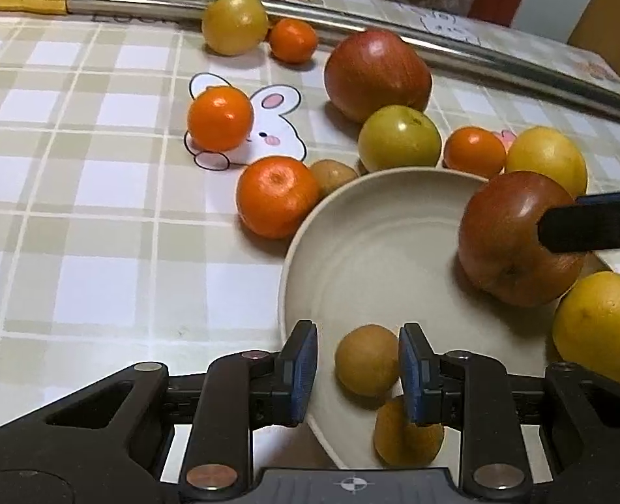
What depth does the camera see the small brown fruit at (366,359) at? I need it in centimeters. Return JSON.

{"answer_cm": 17.0}

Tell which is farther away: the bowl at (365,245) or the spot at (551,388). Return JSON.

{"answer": "bowl at (365,245)"}

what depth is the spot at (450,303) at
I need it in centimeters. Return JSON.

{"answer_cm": 23.0}

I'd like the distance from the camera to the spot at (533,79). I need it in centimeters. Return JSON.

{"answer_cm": 40.7}

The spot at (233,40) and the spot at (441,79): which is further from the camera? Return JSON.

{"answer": "spot at (441,79)"}

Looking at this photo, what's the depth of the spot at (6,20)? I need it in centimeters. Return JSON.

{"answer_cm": 29.9}

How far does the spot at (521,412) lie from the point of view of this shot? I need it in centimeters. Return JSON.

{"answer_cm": 9.4}

